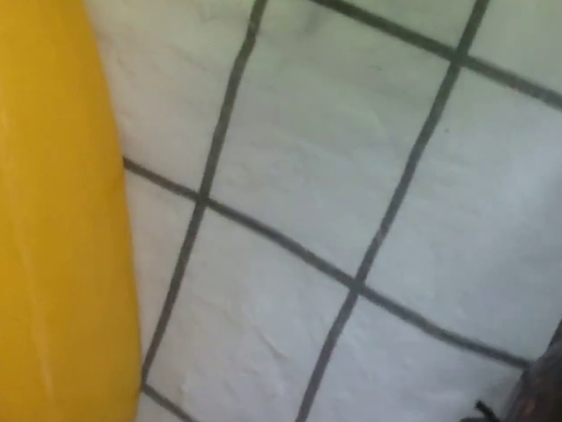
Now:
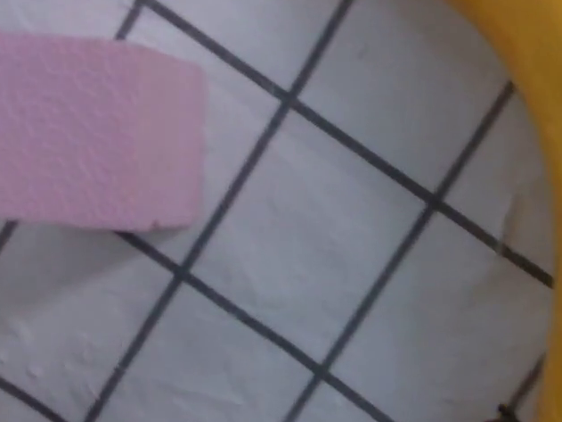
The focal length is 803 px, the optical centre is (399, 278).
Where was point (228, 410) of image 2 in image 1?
out of view
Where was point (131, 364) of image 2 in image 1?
out of view
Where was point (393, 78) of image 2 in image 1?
out of view
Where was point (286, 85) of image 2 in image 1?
out of view
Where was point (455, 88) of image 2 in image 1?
out of view
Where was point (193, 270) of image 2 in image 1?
out of view
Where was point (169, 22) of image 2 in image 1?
out of view
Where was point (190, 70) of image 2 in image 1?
out of view
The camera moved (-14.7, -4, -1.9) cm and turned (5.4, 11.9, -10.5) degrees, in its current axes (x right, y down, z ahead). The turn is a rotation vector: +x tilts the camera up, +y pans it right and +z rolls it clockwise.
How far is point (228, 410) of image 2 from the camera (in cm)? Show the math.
Same point in image 1: out of view, so can't triangulate
Depth by eye ≈ 19.5 cm
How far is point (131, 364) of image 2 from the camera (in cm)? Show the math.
Same point in image 1: out of view, so can't triangulate
Depth by eye ≈ 19.9 cm
